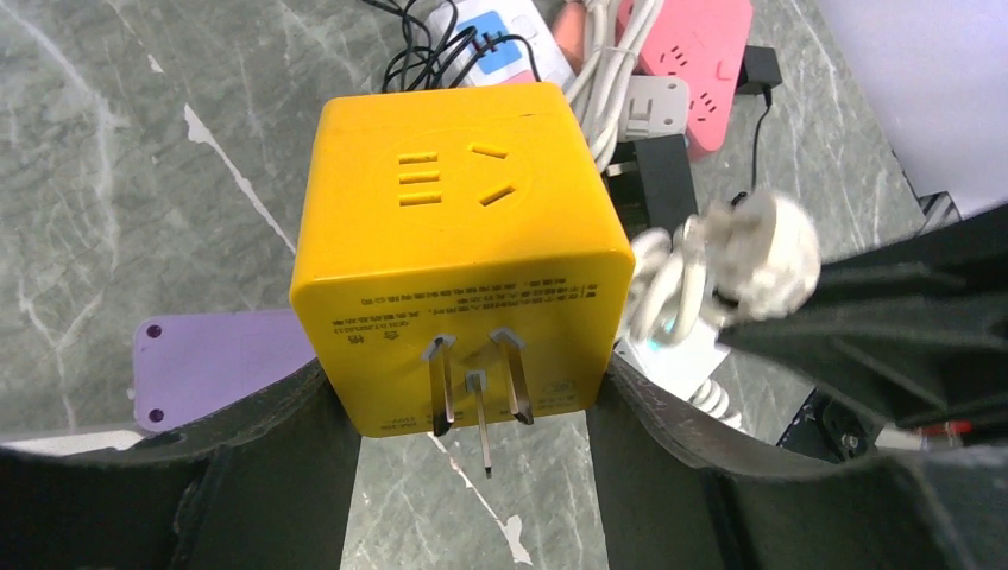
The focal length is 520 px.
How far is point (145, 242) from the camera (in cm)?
25.0
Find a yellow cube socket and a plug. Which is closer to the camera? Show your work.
Yellow cube socket: at (464, 266), depth ~ 8.3 cm
Plug: at (656, 103), depth ~ 35.9 cm
Comparison: 8.3 < 35.9
Closer to the camera: yellow cube socket
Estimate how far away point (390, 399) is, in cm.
10.9
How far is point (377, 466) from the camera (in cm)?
28.4
